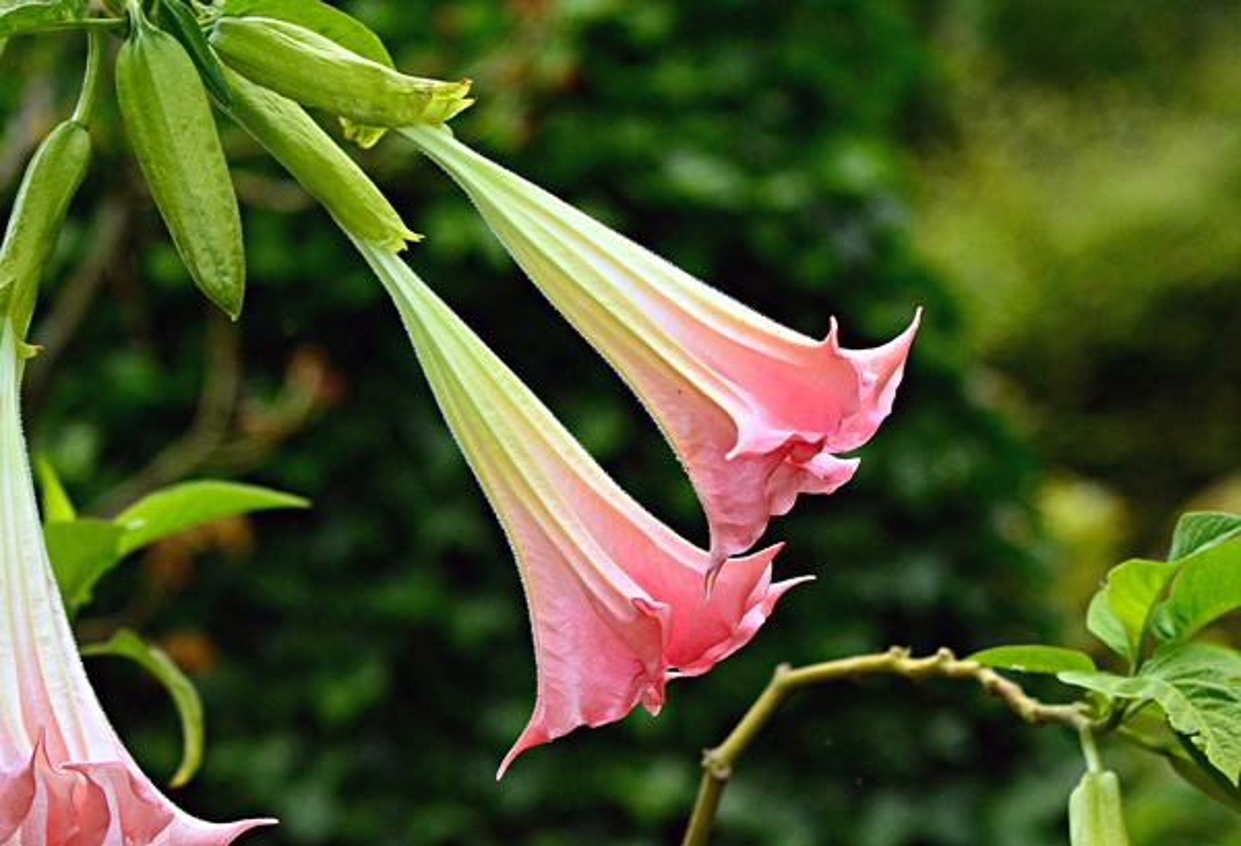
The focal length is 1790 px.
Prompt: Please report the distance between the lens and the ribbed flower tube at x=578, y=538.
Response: 23.6 in

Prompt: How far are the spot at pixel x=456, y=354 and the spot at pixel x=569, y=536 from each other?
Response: 3.0 in

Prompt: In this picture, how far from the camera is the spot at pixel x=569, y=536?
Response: 23.6 in

